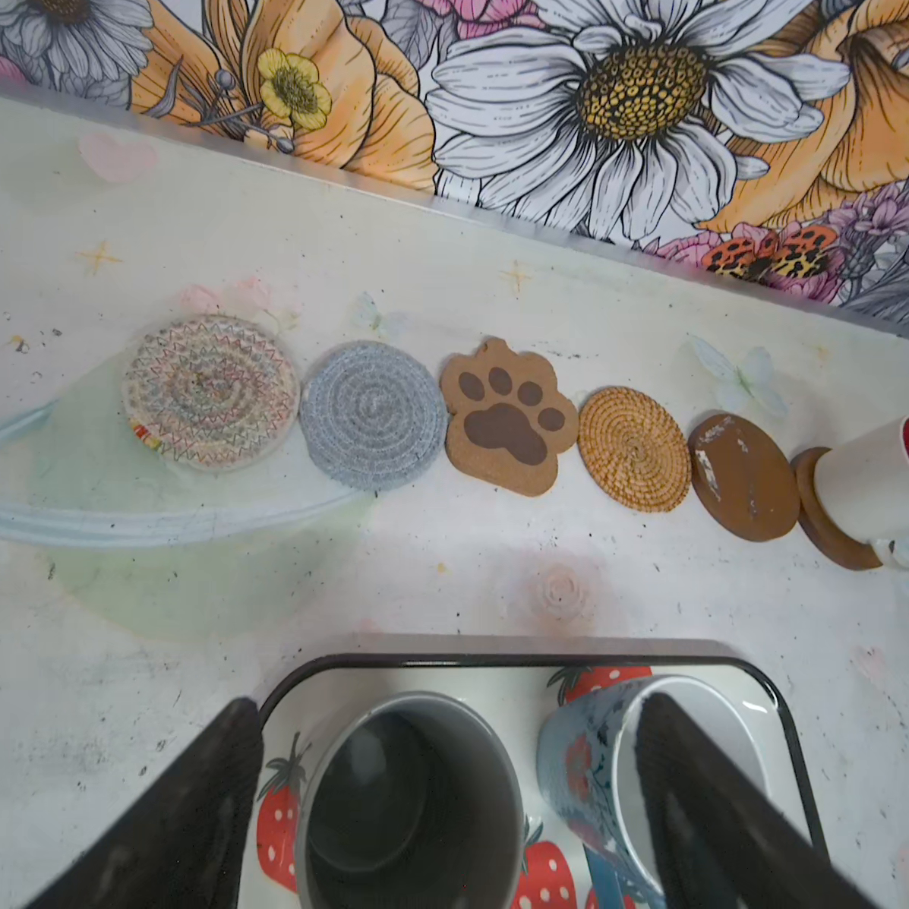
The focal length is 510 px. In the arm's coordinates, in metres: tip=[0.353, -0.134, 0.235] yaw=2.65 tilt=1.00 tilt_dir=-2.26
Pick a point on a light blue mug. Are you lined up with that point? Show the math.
Light blue mug: at (579, 778)
Spot straight below the gripper: (324, 739)
Error right in the picture ≈ 0.107 m
Error up in the picture ≈ -0.016 m
Picture right, in the arm's axes = (cos(yaw), sin(yaw)) = (cos(2.65), sin(2.65)) = (-0.882, 0.472)
Picture up, in the arm's axes = (-sin(yaw), cos(yaw)) = (-0.472, -0.882)
Move = error right * picture right + error up * picture up = 0.107 * (-0.882, 0.472) + (-0.016) * (-0.472, -0.882) = (-0.087, 0.065) m
New position = tip + move = (0.353, -0.134) + (-0.087, 0.065) = (0.266, -0.069) m
Length of the move = sqrt((-0.087)^2 + 0.065^2) = 0.109 m
Lined up (within 0.02 m)? 0.109 >= 0.02, so no
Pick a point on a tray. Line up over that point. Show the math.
Tray: at (532, 667)
Spot straight below the gripper: (324, 739)
Error right in the picture ≈ 0.119 m
Error up in the picture ≈ 0.036 m
Picture right, in the arm's axes = (cos(yaw), sin(yaw)) = (cos(2.65), sin(2.65)) = (-0.882, 0.472)
Picture up, in the arm's axes = (-sin(yaw), cos(yaw)) = (-0.472, -0.882)
Move = error right * picture right + error up * picture up = 0.119 * (-0.882, 0.472) + 0.036 * (-0.472, -0.882) = (-0.122, 0.024) m
New position = tip + move = (0.353, -0.134) + (-0.122, 0.024) = (0.231, -0.110) m
Length of the move = sqrt((-0.122)^2 + 0.024^2) = 0.124 m
Lined up before the move (within 0.02 m)? 0.124 >= 0.02, so no
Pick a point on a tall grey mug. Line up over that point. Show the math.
Tall grey mug: at (415, 810)
Spot straight below the gripper: (324, 739)
Error right in the picture ≈ 0.050 m
Error up in the picture ≈ -0.031 m
Picture right, in the arm's axes = (cos(yaw), sin(yaw)) = (cos(2.65), sin(2.65)) = (-0.882, 0.472)
Picture up, in the arm's axes = (-sin(yaw), cos(yaw)) = (-0.472, -0.882)
Move = error right * picture right + error up * picture up = 0.050 * (-0.882, 0.472) + (-0.031) * (-0.472, -0.882) = (-0.029, 0.051) m
New position = tip + move = (0.353, -0.134) + (-0.029, 0.051) = (0.324, -0.083) m
Length of the move = sqrt((-0.029)^2 + 0.051^2) = 0.059 m
Lined up before the move (within 0.02 m)? 0.059 >= 0.02, so no
